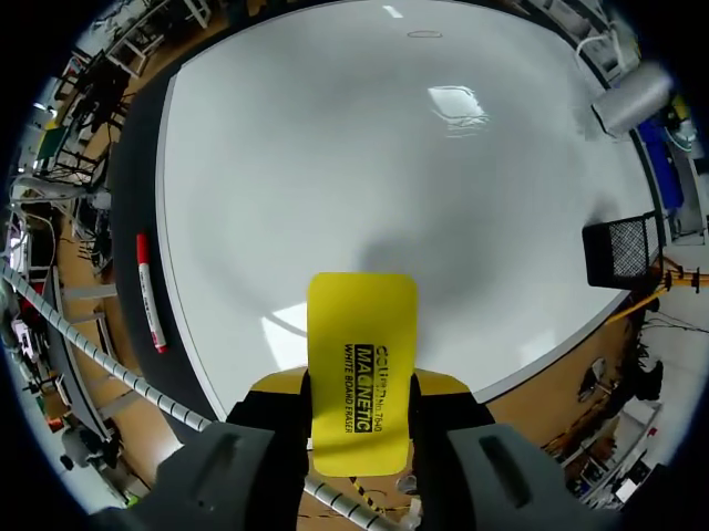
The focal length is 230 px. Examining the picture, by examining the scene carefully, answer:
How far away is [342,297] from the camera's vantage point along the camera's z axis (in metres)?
0.096

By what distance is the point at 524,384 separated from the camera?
189 millimetres

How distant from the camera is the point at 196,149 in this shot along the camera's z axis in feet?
0.614

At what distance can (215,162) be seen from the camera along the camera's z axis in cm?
18.7

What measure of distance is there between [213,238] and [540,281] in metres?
0.318

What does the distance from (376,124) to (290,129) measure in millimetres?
80

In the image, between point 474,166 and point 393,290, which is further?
point 474,166

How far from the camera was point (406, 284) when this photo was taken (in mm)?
99

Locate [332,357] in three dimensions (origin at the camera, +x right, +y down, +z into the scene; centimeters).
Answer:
(-1.1, 3.6, 9.2)

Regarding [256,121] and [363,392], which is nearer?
[363,392]

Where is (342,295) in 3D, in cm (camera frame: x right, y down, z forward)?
(-0.7, 1.0, 9.6)

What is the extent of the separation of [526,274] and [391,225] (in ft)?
0.455

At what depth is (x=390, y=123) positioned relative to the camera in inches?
7.16

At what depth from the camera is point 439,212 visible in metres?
0.182

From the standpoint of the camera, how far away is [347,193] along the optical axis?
18.4cm

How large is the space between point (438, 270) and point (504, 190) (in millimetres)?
104

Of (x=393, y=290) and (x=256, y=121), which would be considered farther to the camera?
(x=256, y=121)
